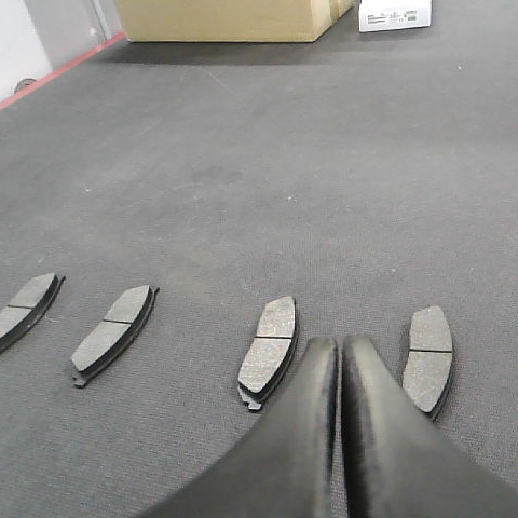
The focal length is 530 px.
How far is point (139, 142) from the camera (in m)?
0.79
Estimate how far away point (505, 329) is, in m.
0.43
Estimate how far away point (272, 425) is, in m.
0.08
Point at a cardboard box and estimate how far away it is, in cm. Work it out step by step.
Position in the image: (150, 21)
Endpoints: (122, 21), (335, 21)
Size in pixels = 335 − 122 = 213 px
True size ≈ 46.0 cm
Distance = focal length × true size ÷ size in pixels = 530 × 46.0 ÷ 213 = 114.5 cm
